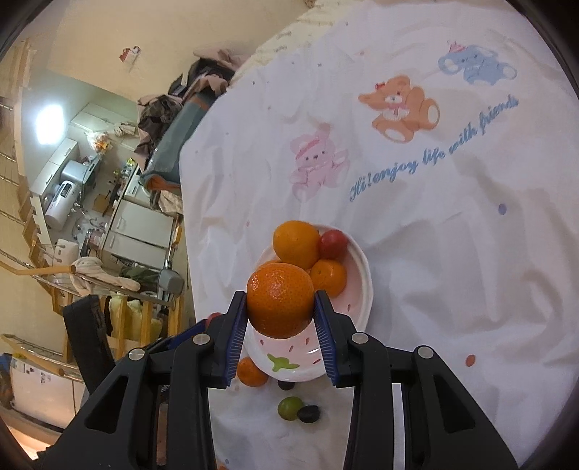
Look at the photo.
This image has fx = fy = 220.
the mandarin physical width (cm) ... 3.4
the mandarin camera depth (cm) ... 10.5
